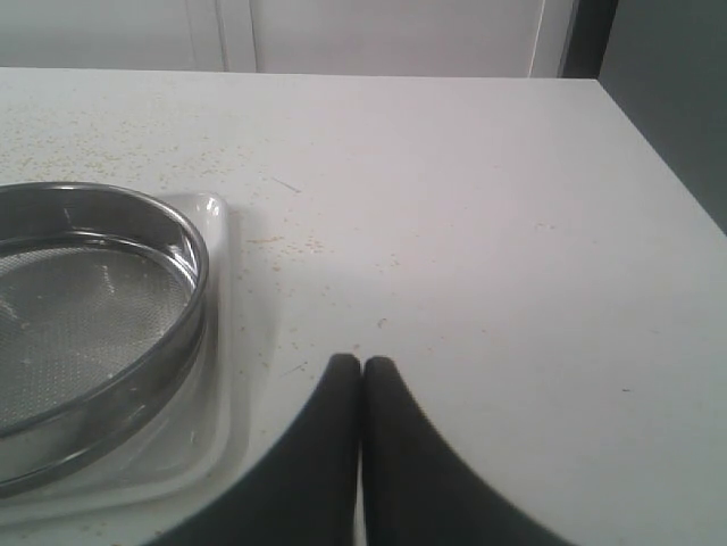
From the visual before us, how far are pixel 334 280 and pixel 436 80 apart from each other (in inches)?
15.82

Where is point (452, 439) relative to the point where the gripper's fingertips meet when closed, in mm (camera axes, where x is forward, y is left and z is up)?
(173, -48, -68)

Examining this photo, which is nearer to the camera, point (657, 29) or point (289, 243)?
point (289, 243)

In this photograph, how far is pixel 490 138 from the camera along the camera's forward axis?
1.882 feet

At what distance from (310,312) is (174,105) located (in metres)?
0.379

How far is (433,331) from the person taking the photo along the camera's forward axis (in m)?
0.355

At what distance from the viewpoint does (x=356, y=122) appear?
1.974ft

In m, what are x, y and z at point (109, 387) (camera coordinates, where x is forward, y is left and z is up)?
(0.252, 0.113, -0.062)

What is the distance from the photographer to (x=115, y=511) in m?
0.264

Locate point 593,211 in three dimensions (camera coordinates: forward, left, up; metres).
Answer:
(0.465, -0.191, 0.031)

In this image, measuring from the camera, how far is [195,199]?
465 mm

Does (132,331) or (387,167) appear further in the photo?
(387,167)

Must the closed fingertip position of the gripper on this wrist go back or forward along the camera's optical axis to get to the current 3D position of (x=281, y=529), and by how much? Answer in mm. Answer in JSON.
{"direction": "back", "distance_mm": 60}

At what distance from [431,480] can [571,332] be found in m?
0.310

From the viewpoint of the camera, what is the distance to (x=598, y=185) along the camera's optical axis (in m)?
0.499

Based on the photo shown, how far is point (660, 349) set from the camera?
34.5cm

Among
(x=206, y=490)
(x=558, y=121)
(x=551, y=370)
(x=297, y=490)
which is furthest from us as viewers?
(x=558, y=121)

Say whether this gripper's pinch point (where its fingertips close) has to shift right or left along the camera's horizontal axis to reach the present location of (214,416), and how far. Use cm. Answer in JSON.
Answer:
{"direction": "left", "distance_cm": 7.9}

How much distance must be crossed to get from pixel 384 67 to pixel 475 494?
0.991 m

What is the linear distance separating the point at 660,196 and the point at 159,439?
0.434 meters

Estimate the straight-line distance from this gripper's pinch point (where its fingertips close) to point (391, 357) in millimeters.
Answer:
221

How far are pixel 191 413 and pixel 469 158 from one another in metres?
0.351

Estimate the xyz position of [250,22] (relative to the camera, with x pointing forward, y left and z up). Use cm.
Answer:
(97.7, 19.3, 39.2)

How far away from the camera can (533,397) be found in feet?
1.035

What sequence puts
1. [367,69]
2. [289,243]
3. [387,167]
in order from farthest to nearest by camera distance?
1. [367,69]
2. [387,167]
3. [289,243]

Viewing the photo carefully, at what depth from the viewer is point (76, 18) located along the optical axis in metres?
1.007

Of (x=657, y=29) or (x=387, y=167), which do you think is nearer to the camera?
(x=387, y=167)
